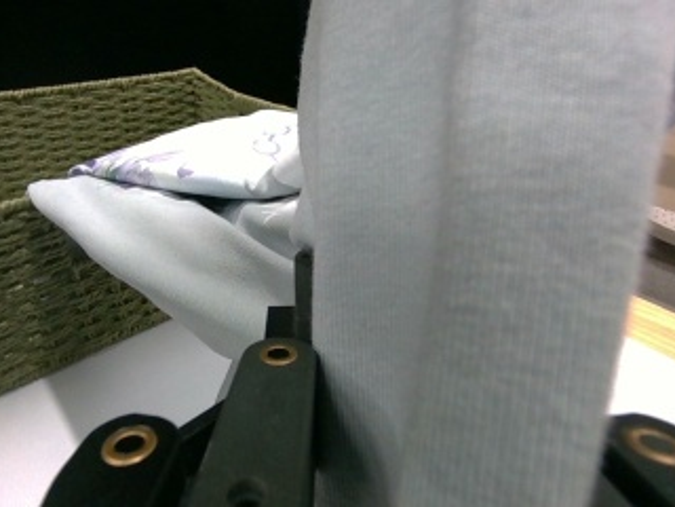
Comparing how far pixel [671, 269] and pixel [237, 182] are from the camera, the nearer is pixel [237, 182].
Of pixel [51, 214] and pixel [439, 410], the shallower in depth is pixel [439, 410].
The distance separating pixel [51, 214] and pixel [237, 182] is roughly 10 cm.
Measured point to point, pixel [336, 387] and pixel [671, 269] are 175 cm apart.
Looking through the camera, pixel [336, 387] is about 8 cm away.
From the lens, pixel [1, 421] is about 25 cm away.
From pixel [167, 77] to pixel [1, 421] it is 38 cm.
